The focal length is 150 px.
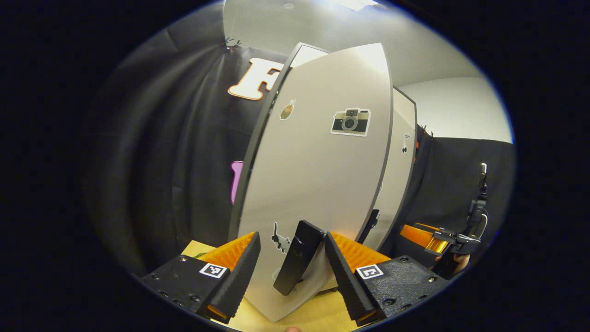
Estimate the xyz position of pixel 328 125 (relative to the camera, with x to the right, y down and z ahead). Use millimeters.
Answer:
(44, -61, 178)

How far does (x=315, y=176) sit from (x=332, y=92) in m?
0.138

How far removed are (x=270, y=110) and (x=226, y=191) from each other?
19.66 inches

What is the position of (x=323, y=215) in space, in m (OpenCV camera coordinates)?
(0.033, 0.061, 0.154)

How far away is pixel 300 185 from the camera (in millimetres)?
192

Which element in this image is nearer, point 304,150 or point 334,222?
point 334,222

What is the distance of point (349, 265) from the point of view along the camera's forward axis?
3.10 inches

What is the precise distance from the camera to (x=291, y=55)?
0.310m

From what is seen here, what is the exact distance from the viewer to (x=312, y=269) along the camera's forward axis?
0.137 meters

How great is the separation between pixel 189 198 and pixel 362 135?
2.402 ft

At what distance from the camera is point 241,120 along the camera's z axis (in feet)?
1.989

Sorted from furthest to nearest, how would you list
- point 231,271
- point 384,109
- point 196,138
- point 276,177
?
1. point 196,138
2. point 276,177
3. point 384,109
4. point 231,271

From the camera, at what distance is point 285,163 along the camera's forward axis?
0.225m

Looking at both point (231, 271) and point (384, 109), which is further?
point (384, 109)

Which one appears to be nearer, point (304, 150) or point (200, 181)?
point (304, 150)

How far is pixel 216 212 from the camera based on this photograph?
2.032ft

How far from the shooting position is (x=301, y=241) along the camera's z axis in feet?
0.516

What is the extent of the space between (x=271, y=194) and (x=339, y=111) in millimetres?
173

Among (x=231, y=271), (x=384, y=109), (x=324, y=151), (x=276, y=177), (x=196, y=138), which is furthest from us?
(x=196, y=138)

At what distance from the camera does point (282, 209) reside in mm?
207

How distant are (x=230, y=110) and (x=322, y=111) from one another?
55.7cm

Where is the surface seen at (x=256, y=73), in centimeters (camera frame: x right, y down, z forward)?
(-19.1, -54.0, 59.0)

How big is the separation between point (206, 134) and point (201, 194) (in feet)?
1.052
